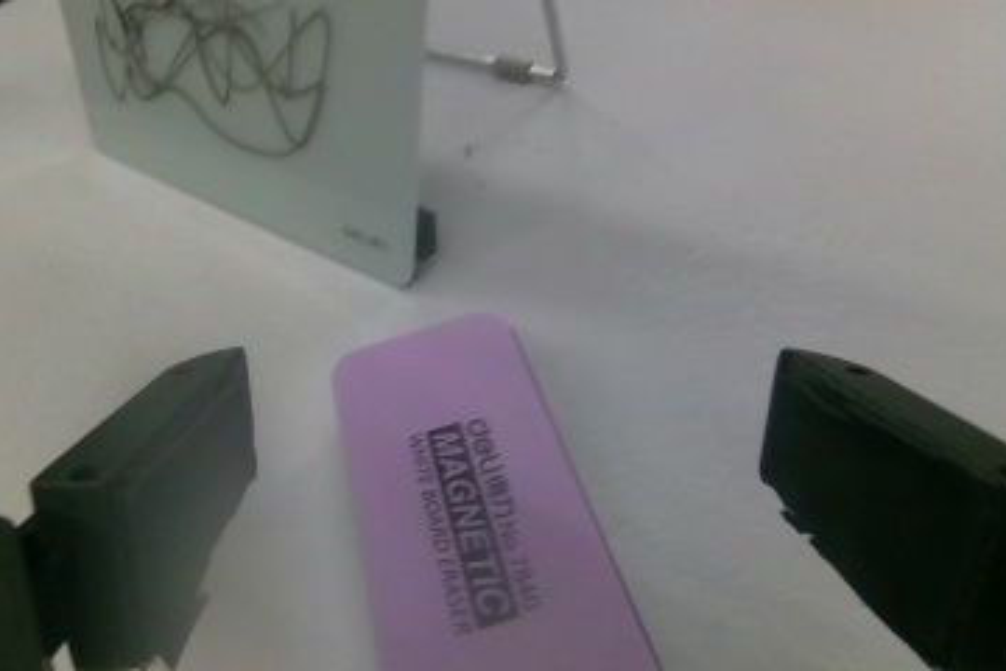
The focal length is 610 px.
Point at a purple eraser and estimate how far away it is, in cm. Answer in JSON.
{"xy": [498, 594], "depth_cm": 12.2}
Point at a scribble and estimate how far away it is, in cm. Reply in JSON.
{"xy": [227, 68], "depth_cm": 22.5}
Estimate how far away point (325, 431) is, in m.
0.19
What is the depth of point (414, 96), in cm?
18.0
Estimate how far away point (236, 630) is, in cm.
15.3
